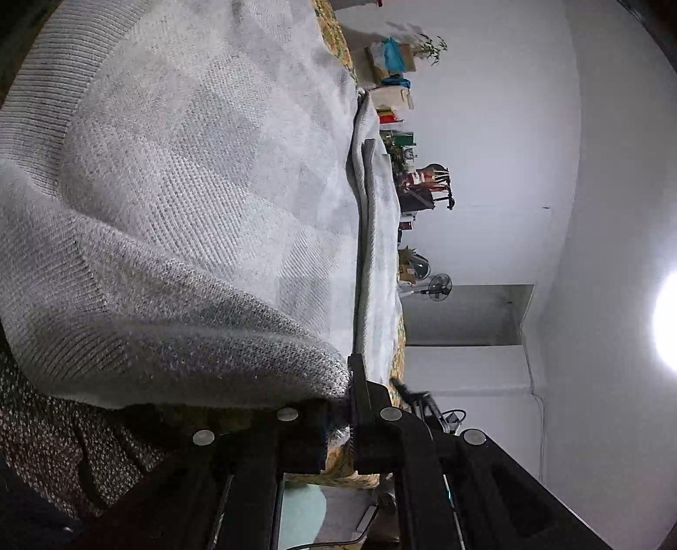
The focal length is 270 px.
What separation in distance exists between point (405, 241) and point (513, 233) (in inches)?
55.08

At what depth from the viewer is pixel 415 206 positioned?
220.7 cm

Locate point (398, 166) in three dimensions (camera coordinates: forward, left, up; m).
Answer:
(2.353, -0.564, 1.029)

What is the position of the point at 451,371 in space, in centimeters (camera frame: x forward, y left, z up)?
(362.3, -170.6, -143.3)

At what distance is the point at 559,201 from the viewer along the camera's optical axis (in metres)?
2.32

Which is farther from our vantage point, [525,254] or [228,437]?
[525,254]

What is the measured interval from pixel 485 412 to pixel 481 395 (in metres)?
0.28

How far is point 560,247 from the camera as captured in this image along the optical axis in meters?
2.70

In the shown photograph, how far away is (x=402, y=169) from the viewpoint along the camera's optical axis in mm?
2351

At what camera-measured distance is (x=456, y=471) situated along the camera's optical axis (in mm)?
57

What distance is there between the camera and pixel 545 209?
2452 mm

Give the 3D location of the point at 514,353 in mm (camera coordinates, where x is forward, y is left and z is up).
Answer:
(3500, -2816, -1207)

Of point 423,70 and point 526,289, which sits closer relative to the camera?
point 423,70

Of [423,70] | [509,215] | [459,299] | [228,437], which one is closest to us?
[228,437]

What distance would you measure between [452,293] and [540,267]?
139.5 cm

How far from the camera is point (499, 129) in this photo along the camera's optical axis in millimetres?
2044

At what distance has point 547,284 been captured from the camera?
3.14m

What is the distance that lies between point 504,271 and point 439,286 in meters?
0.97

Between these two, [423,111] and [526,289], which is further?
[526,289]

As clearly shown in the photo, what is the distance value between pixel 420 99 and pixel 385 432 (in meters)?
2.72

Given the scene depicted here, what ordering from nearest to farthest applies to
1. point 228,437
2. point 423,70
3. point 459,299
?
point 228,437 → point 423,70 → point 459,299

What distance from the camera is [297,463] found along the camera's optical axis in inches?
2.47

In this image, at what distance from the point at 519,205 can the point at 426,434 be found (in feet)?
10.90
